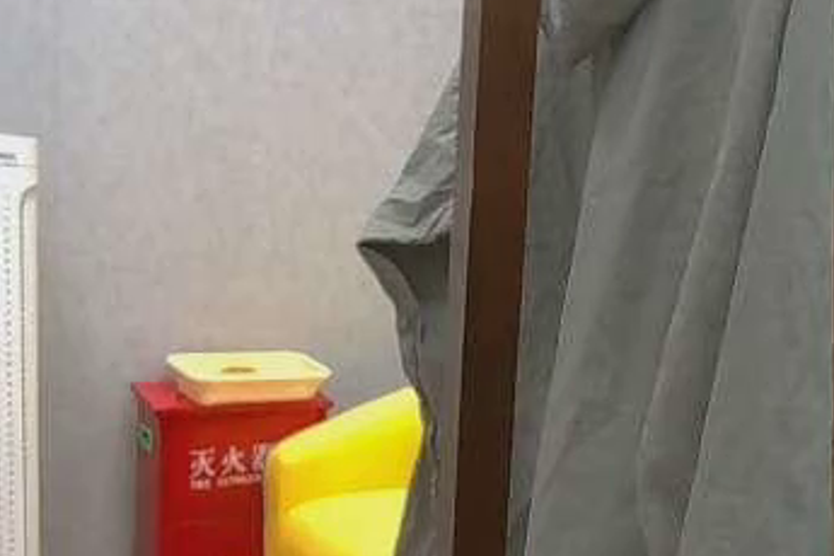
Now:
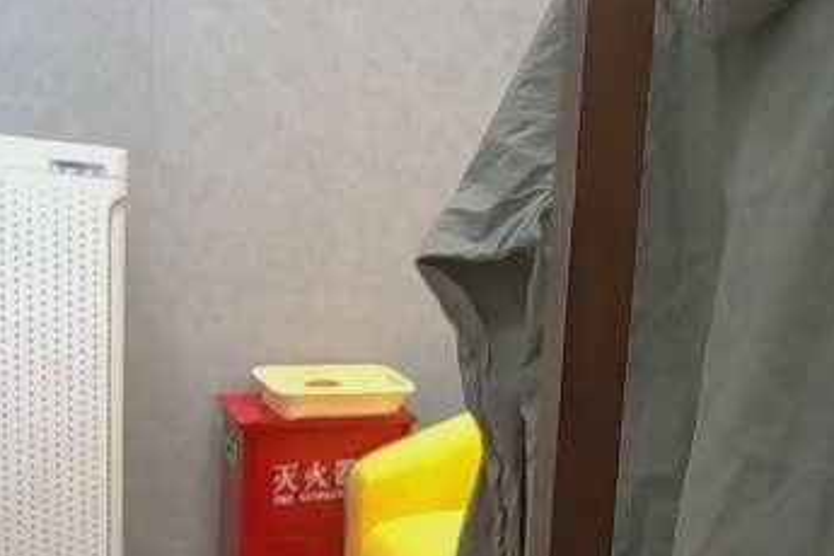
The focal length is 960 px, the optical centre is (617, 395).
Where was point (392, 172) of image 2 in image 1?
[305, 163]
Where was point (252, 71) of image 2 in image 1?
[162, 61]
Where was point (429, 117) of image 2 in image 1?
[340, 108]
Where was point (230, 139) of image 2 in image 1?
[141, 128]
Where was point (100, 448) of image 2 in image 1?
[15, 434]
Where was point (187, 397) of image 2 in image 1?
[100, 385]
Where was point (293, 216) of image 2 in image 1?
[206, 205]
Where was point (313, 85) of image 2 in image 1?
[223, 76]
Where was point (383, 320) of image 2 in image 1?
[298, 308]
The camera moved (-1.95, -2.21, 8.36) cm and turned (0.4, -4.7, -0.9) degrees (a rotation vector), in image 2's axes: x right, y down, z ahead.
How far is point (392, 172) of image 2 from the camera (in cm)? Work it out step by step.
Same point in image 1: (305, 163)
Lens distortion: small
Without the rotation = (305, 163) rotated by (-0.4, 4.7, 0.9) degrees = (394, 171)
Disparity in x = 394 - 392 = 2 px, too small to triangulate
Depth by eye ≈ 199.7 cm
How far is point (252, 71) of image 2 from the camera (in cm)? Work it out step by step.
Same point in image 1: (162, 61)
Lens distortion: small
Without the rotation = (162, 61) rotated by (-0.4, 4.7, 0.9) degrees = (261, 73)
Disparity in x = 261 - 252 = 9 px, too small to triangulate
Depth by eye ≈ 181.6 cm
